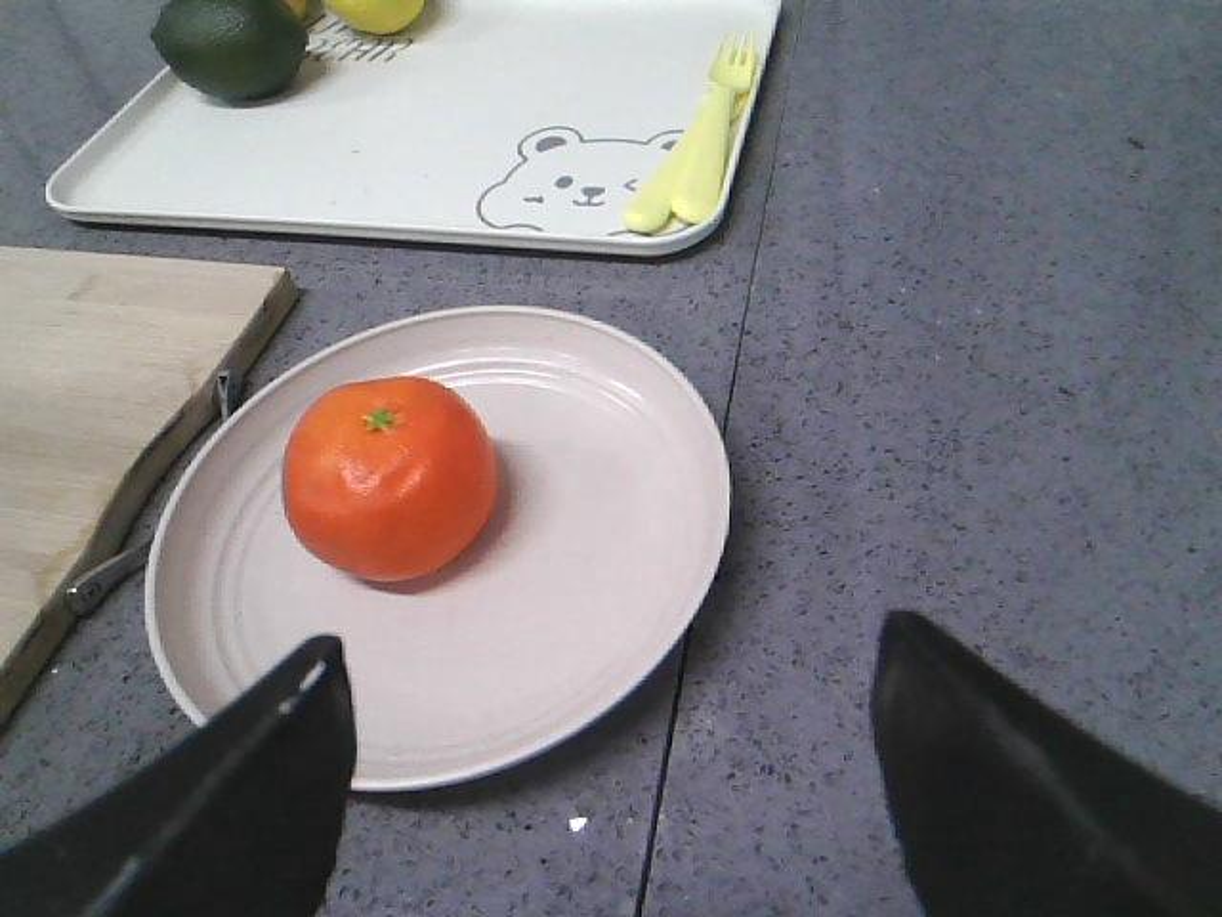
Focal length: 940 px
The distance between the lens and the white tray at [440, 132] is 52.8 cm.
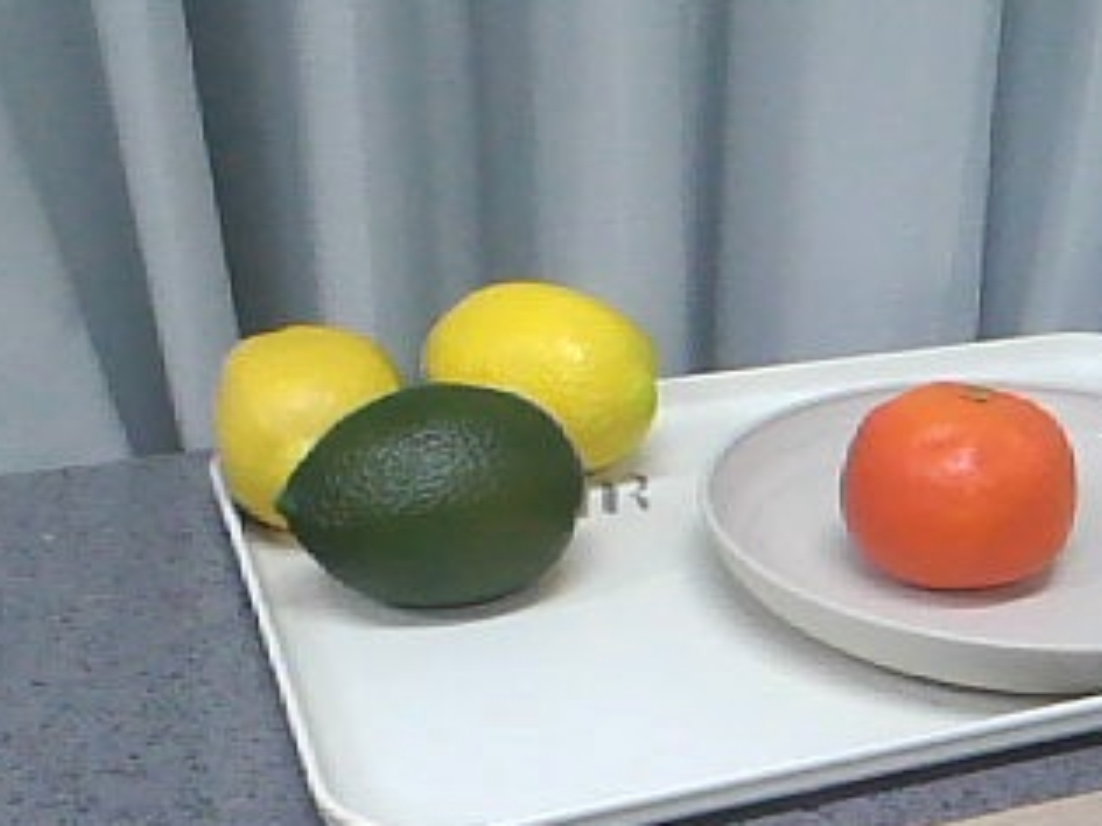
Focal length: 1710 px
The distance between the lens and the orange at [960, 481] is 48.6 cm.
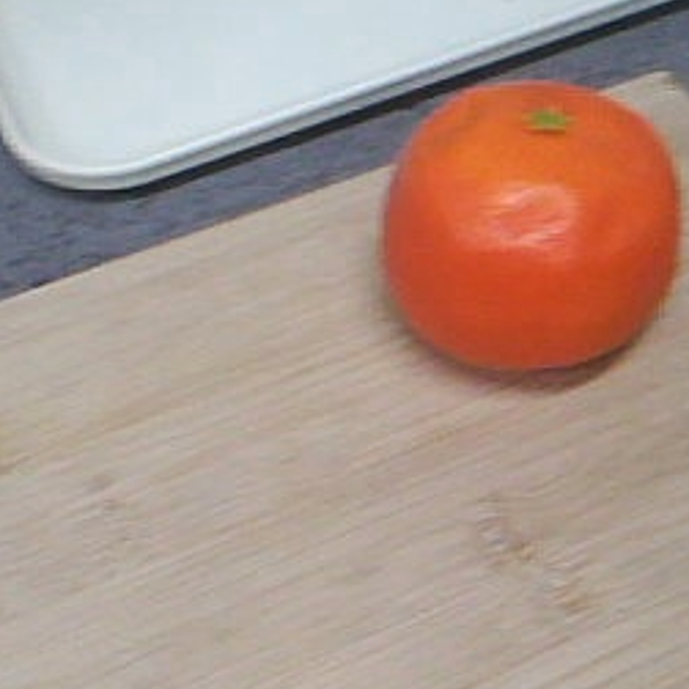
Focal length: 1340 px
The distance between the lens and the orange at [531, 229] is 29.0 cm.
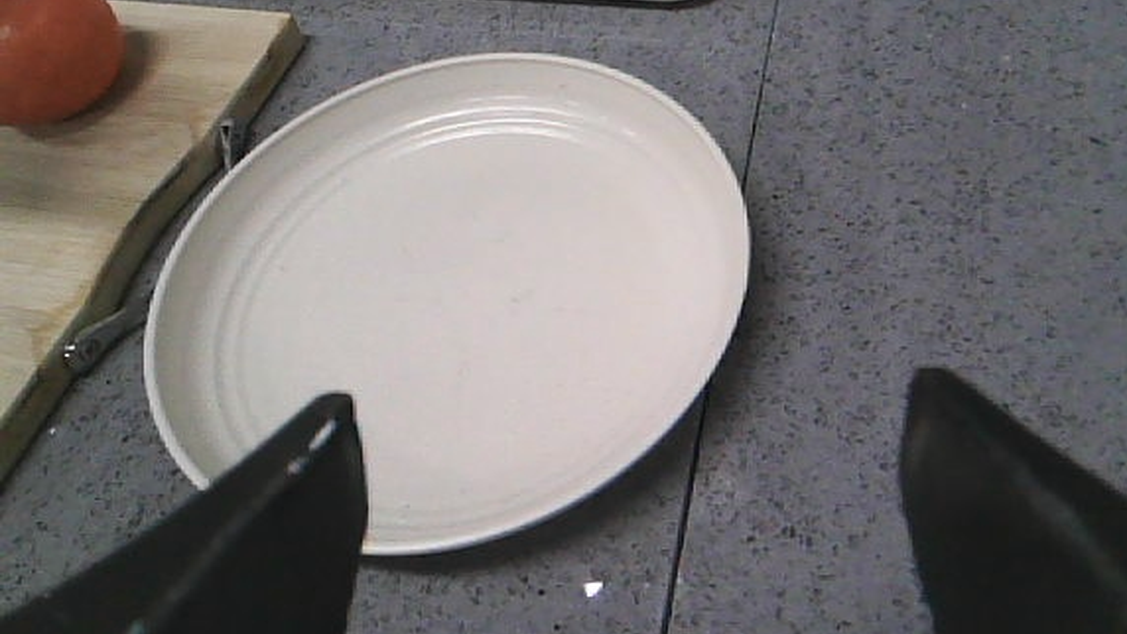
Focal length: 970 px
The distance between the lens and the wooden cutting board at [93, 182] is 38.2 cm.
